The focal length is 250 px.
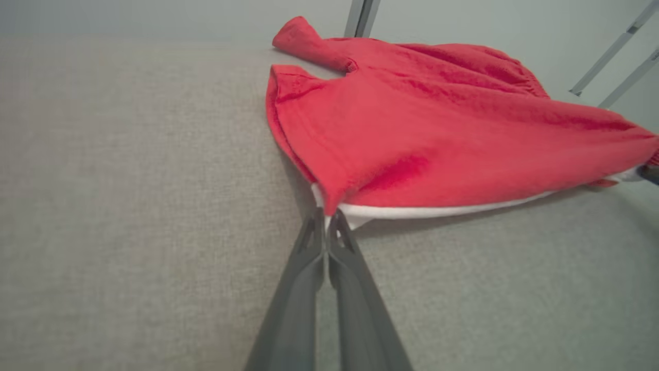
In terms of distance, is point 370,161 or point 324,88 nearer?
point 370,161

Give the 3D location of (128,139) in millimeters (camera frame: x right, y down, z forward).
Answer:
(-117, -34, 144)

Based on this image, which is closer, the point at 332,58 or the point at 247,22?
the point at 332,58

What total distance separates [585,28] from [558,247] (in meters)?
1.068

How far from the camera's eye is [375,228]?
0.141 metres

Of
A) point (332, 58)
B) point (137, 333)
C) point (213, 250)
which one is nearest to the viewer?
point (137, 333)

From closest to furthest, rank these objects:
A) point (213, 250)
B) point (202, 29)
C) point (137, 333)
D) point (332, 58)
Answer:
point (137, 333) → point (213, 250) → point (332, 58) → point (202, 29)

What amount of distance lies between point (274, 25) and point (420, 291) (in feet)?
1.941

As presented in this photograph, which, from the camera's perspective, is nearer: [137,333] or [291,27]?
[137,333]

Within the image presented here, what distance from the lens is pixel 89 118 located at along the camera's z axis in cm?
14.9

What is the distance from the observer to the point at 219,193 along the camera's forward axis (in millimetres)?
134

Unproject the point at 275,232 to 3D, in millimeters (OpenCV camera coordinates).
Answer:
(-27, 18, 127)

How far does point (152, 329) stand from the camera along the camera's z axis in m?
0.093

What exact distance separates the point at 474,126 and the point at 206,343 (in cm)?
23.5

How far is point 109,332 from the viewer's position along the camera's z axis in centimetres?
8.9

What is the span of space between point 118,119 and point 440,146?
21.0 cm

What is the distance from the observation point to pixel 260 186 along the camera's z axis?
0.142m

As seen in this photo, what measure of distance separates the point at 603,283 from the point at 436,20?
2.281 ft

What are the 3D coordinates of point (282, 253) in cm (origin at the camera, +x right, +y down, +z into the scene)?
(-2.3, 2.7, 12.1)

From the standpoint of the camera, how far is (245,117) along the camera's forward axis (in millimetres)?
178

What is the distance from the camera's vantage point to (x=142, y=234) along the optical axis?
11.2 centimetres

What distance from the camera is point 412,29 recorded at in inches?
24.76

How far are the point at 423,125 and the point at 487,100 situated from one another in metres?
0.085
